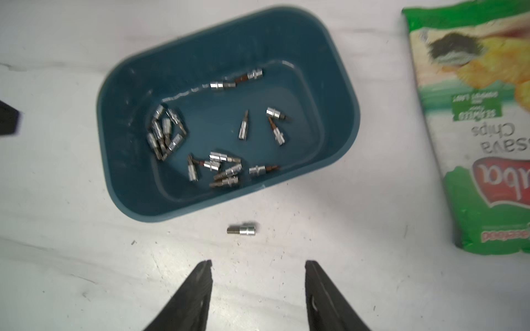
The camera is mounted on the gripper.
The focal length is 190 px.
> Tell me how the hand must move, in its own frame, to be at the chips bag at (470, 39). Report lengths in metres. No need to be exact. Count left and up and forward as positive.
(-0.27, +0.12, +0.22)
> left or right of the jaws: the dark teal storage box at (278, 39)
right
> What vertical correction in the tool frame aligns the tool tip with the dark teal storage box (metres)? No need to be exact. Positive means up.
+0.11
> How much does the wrist need to advance for the fingertips to be even with the dark teal storage box (metres)? No need to be exact.
0.20
